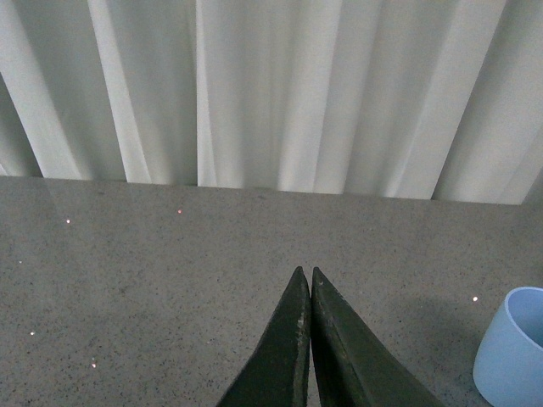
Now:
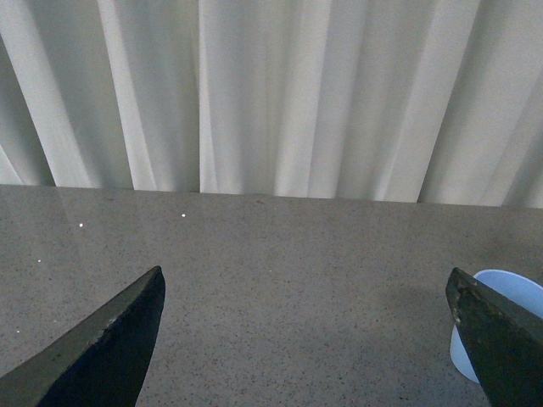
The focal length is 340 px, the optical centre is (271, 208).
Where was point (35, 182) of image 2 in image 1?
[20, 173]
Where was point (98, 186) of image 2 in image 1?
[88, 177]
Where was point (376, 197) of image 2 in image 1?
[387, 194]
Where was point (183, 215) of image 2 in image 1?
[179, 211]
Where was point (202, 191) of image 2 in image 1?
[200, 184]
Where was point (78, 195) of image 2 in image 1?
[67, 188]
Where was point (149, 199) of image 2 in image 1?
[143, 193]
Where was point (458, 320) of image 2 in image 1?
on the gripper
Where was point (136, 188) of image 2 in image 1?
[129, 181]
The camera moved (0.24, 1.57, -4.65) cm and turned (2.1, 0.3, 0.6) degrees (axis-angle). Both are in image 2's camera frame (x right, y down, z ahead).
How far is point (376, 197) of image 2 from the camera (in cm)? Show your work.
Same point in image 1: (387, 194)
Lens distortion: small
Corrected for the turn = (387, 194) rotated by (-2.1, -0.3, -0.6) degrees = (385, 205)
Shift in x = 385 - 376 = 9 px, too small to triangulate
Estimated depth ≈ 68.8 cm
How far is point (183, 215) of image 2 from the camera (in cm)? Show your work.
Same point in image 1: (179, 211)
Lens distortion: small
Corrected for the turn = (179, 211) rotated by (-2.1, -0.3, -0.6) degrees = (177, 224)
Shift in y = 224 - 215 = 9 px, too small to triangulate
Estimated depth ≈ 60.9 cm
